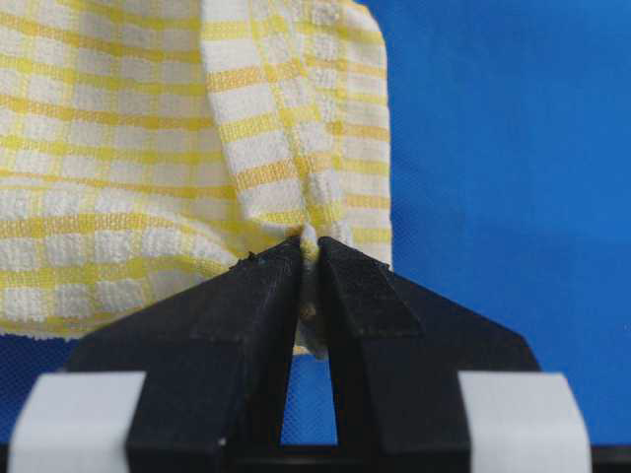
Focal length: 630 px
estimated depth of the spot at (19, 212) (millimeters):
151
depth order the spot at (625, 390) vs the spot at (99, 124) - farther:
spot at (625, 390)
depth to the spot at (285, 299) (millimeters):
115
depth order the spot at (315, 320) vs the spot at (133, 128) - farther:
spot at (133, 128)
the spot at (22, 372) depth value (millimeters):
181
